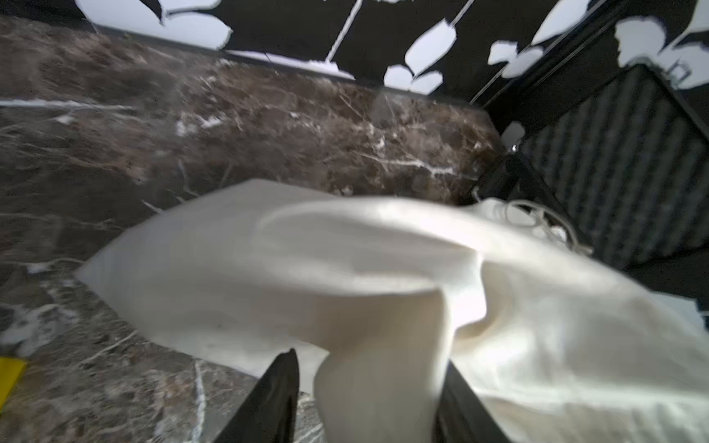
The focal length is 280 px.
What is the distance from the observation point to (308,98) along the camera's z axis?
0.363m

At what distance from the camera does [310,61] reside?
0.408 meters

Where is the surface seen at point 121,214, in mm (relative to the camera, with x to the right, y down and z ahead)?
(-179, -5, 217)

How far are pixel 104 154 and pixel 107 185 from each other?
28 mm

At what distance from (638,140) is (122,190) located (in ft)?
2.238

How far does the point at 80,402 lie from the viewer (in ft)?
0.568

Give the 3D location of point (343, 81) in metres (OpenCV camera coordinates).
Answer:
(-0.017, -0.211, 0.433)

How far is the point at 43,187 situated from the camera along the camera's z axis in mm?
200

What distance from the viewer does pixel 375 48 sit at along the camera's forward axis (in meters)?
0.424

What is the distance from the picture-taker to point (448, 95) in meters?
0.588

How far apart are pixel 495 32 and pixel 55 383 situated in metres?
0.663

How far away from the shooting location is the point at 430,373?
8.5 cm

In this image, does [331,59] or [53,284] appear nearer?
[53,284]

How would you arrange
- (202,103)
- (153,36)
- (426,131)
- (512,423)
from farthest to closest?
1. (426,131)
2. (153,36)
3. (202,103)
4. (512,423)

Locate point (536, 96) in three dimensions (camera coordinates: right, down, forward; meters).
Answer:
(0.421, -0.270, 0.613)

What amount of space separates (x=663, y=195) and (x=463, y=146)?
0.321 metres

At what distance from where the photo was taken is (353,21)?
0.372 meters

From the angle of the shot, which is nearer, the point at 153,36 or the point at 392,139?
the point at 153,36

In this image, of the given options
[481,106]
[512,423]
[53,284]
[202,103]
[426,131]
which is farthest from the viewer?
[481,106]

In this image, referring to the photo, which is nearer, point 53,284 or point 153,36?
point 53,284

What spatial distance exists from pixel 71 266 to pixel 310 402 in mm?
194

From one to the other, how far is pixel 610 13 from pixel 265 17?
622mm

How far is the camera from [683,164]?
40.9 centimetres
